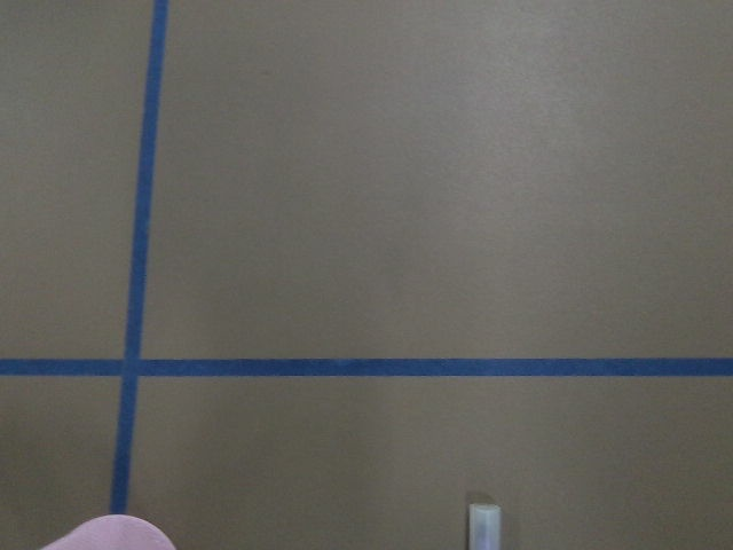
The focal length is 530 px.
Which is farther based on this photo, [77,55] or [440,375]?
[77,55]

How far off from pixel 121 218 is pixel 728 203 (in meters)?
0.368

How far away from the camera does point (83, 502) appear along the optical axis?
1.010ft

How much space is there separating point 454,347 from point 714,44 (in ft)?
0.811

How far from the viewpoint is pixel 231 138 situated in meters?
0.341

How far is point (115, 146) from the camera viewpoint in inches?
13.68

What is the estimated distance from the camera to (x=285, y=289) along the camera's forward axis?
0.320m

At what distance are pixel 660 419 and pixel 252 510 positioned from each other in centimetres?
23.2

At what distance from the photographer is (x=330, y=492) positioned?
298 millimetres

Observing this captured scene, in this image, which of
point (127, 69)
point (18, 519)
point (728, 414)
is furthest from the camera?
point (127, 69)

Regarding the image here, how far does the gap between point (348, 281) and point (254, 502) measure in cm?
13.7

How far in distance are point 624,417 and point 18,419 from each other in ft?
1.165

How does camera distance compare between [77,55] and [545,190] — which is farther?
[77,55]

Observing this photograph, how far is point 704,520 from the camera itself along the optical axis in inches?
10.96

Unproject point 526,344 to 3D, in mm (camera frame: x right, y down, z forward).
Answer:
(91, 41, 302)

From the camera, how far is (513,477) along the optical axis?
0.290 meters

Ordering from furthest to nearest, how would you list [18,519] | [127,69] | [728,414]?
[127,69]
[18,519]
[728,414]

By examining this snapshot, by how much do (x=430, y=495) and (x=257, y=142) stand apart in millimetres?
237

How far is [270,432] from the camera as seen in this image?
306mm

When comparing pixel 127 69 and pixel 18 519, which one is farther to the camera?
pixel 127 69

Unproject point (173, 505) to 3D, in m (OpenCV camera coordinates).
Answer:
(-0.111, 0.134, 0.303)

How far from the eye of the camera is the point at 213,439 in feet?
1.011

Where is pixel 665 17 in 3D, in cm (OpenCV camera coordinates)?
(18.8, -16.0, 33.0)
